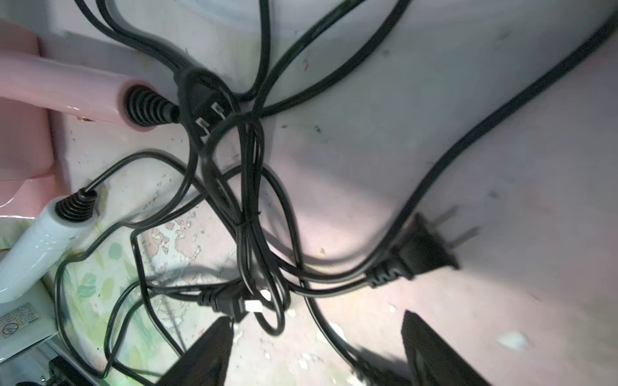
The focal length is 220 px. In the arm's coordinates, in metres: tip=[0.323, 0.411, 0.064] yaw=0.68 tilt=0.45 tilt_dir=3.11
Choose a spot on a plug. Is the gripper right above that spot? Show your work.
Plug: pixel (421, 252)
Going straight down, the gripper lands at: (336, 272)
Offset right in the image ≈ 0.047 m
Offset up in the image ≈ 0.020 m
Image right, in the arm's axes = (cos(yaw), sin(yaw)) = (cos(0.68), sin(0.68)) = (0.778, 0.629)
Image up, in the arm's axes = (-sin(yaw), cos(yaw)) = (-0.629, 0.778)
Move = offset right × image right + offset up × image up = 0.047 × (0.778, 0.629) + 0.020 × (-0.629, 0.778) = (0.024, 0.045) m
Goal = tip + move = (0.323, 0.411) + (0.024, 0.045) = (0.347, 0.456) m
Length of the move = √(0.024² + 0.045²) = 0.051 m
Lined up (within 0.02 m)? 0.051 ≥ 0.02, so no
